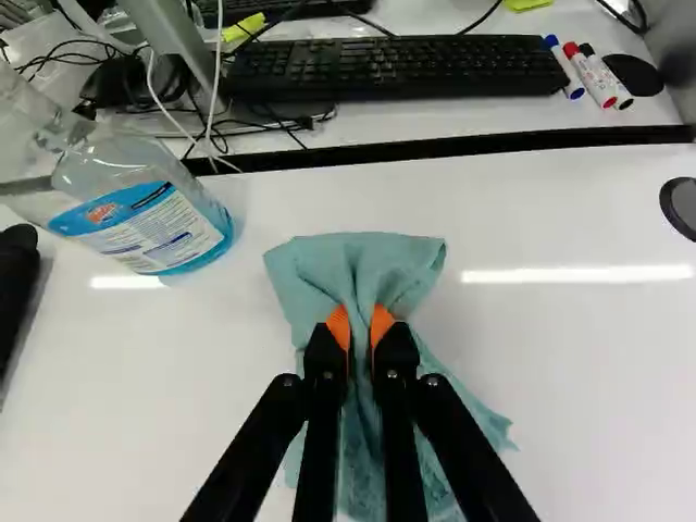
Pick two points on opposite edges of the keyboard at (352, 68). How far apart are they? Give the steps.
Actual span ≈ 43.1 cm
Opposite edges: (228, 72), (558, 63)
Span in pixels = sqrt((558 - 228)^2 + (72 - 63)^2) = 330 px
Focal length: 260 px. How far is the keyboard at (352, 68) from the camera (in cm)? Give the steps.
Depth = focal length * actual span / span in pixels = 260 * 43.1 / 330 = 34.0 cm
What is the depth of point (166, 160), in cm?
19.9
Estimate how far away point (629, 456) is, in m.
0.193
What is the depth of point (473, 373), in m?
0.225
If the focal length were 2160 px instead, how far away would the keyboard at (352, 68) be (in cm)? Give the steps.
Depth = focal length * actual span / span in pixels = 2160 * 43.1 / 330 = 282.1 cm
